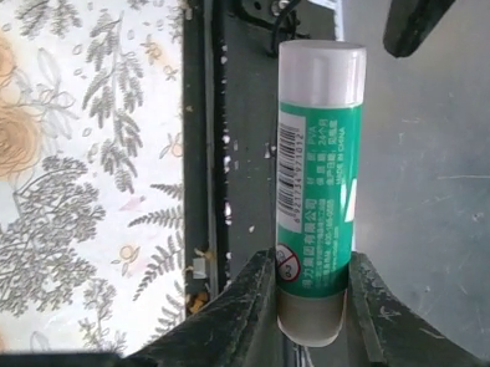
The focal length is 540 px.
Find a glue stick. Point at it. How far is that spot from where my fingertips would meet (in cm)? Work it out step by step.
Where the fingertips would meet: pixel (311, 264), depth ≈ 14.9 cm
Glue stick: pixel (322, 66), depth ≈ 11.2 cm
Forward = object depth - fingertip depth = 11.2 - 14.9 = -3.7 cm
Right of the fingertips ≈ 0.3 cm
Down from the fingertips ≈ -4.6 cm
Distance = sqrt(forward^2 + right^2 + down^2) = sqrt((-3.7)^2 + 0.3^2 + (-4.6)^2) = 5.9 cm
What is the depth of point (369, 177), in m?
0.477
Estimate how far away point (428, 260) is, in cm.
52.6
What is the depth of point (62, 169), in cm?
28.9
